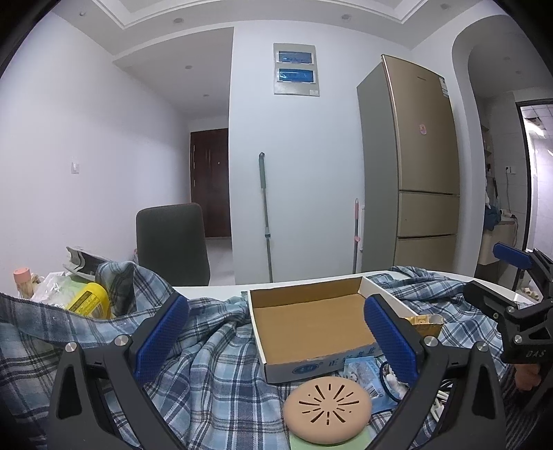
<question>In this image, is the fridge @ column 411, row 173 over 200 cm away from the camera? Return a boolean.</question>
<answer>false</answer>
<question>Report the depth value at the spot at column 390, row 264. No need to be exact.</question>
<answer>about 110 cm</answer>
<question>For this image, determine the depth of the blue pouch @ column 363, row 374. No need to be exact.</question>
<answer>about 18 cm</answer>
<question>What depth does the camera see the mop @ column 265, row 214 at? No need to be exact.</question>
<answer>about 143 cm</answer>
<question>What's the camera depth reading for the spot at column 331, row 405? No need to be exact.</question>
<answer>about 14 cm</answer>
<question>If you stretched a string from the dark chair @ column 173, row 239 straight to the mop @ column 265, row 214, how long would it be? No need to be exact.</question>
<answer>about 66 cm</answer>
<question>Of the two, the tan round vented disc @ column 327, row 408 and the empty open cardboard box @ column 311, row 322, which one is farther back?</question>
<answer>the empty open cardboard box</answer>
